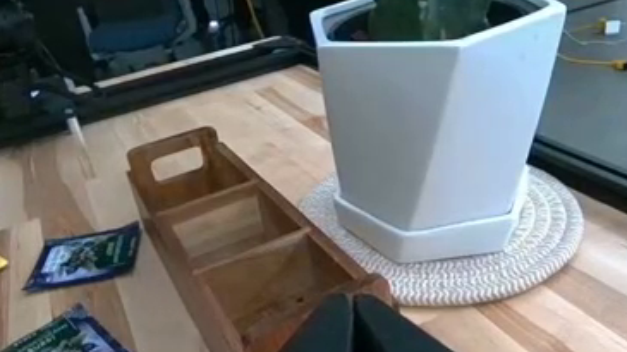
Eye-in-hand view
- what's the real distance the spot at pixel (346,344) to the spot at pixel (457,181)
A. 14.5 centimetres
B. 24.2 centimetres
- B
- Depth to the spot at pixel (346,344), please.
A. 7.9 centimetres
B. 4.3 centimetres
- A
- Which has more distance from the camera: the spot at pixel (626,66) or the spot at pixel (450,78)?
A. the spot at pixel (450,78)
B. the spot at pixel (626,66)
- B
- Please tell me the depth of the spot at pixel (380,260) as seen from the camera.
A. 34.9 centimetres
B. 16.5 centimetres
- A
- What's the distance from my viewpoint to the spot at pixel (457,181)?
A. 30.8 centimetres
B. 20.1 centimetres
- A
- Estimate the real-world distance between the spot at pixel (626,66) and the spot at pixel (380,260).
A. 331.5 centimetres
B. 196.9 centimetres
- A
- I'd like the distance from the camera to the spot at pixel (447,14).
A. 15.2 centimetres
B. 7.9 centimetres
C. 29.3 centimetres
D. 4.1 centimetres
- C
